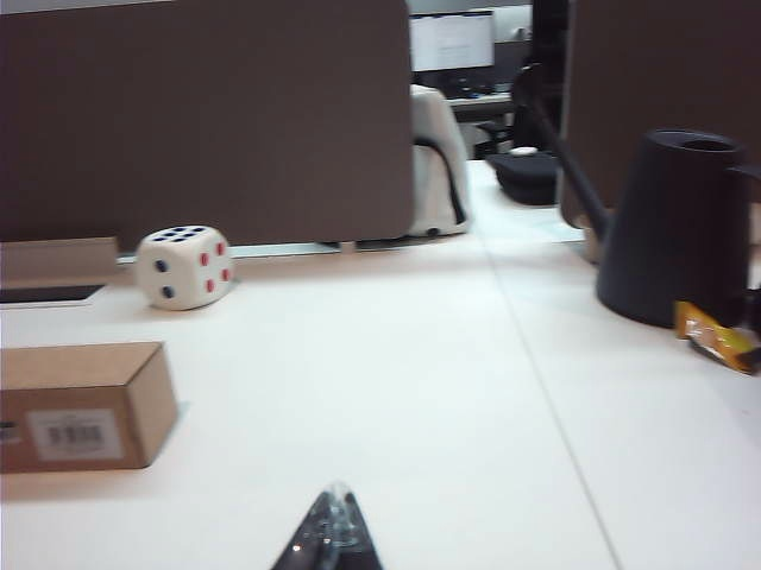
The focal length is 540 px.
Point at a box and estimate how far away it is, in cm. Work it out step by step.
Position in the image: (88, 406)
Opposite edges: (85, 345), (89, 469)
Apparent size = √((89 − 85)² + (469 − 345)²) = 124 px
Actual size ≈ 9.0 cm
Distance from the camera = focal length × actual size ÷ apparent size = 540 × 9.0 ÷ 124 = 39.2 cm
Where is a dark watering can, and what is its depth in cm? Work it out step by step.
Position in the image: (674, 242)
Opposite edges: (597, 282), (654, 131)
Apparent size = √((654 − 597)² + (282 − 131)²) = 161 px
Actual size ≈ 16.0 cm
Distance from the camera = focal length × actual size ÷ apparent size = 540 × 16.0 ÷ 161 = 53.7 cm
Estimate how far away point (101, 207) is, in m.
0.76
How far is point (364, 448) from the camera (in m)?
0.38
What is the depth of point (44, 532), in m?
0.33
